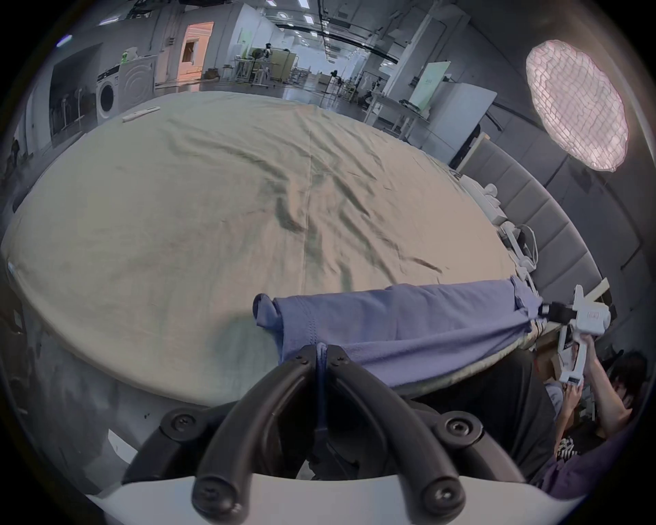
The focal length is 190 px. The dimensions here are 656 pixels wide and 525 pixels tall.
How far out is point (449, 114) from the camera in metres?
2.311

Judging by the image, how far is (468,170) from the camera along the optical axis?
3.368ft

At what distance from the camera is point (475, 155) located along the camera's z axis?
3.107 ft

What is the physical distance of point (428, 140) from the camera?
2.895 m

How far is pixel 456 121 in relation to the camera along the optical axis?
2153 millimetres

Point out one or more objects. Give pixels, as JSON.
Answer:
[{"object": "shirt", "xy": [407, 322]}]

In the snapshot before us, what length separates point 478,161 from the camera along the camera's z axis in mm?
933

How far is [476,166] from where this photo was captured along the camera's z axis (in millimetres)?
948

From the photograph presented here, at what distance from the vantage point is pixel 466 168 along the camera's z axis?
103.7 centimetres
